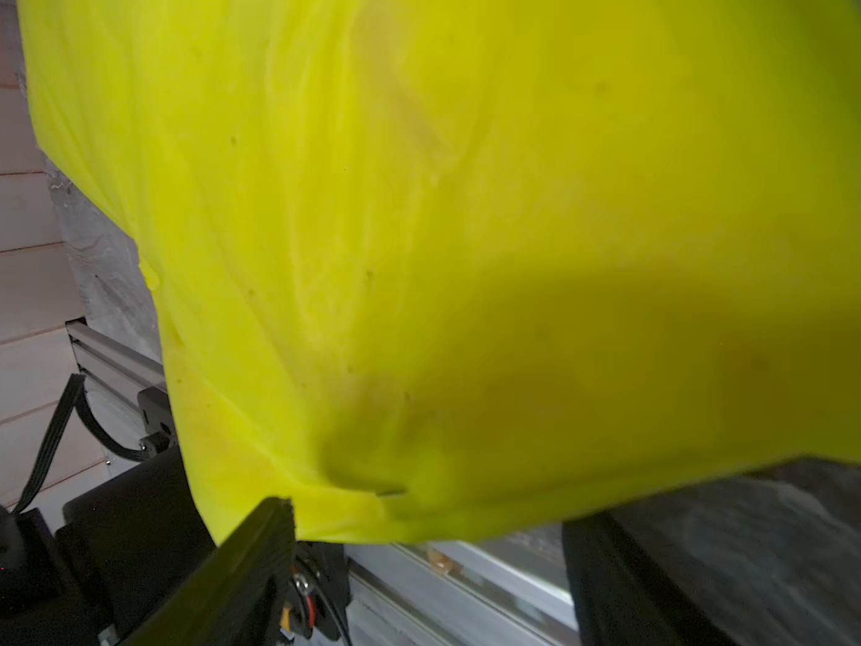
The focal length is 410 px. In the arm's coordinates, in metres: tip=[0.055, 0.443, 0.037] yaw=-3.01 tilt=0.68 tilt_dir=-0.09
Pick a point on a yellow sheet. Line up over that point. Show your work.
Yellow sheet: at (412, 159)
Spot straight below the gripper: (439, 519)
Offset right in the picture ~ -0.004 m
Offset up in the picture ~ 0.074 m
Picture right, in the arm's axes = (cos(yaw), sin(yaw)) = (cos(-3.01), sin(-3.01)) = (-0.991, -0.131)
Picture up, in the arm's axes = (-sin(yaw), cos(yaw)) = (0.131, -0.991)
Move = offset right * picture right + offset up * picture up = -0.004 * (-0.991, -0.131) + 0.074 * (0.131, -0.991) = (0.014, -0.073) m
Target = tip + move = (0.055, 0.443) + (0.014, -0.073) = (0.069, 0.370) m
Distance to move = sqrt(0.014**2 + (-0.073)**2) = 0.074 m
Lined up to begin with (within 0.02 m)? 0.074 >= 0.02, so no
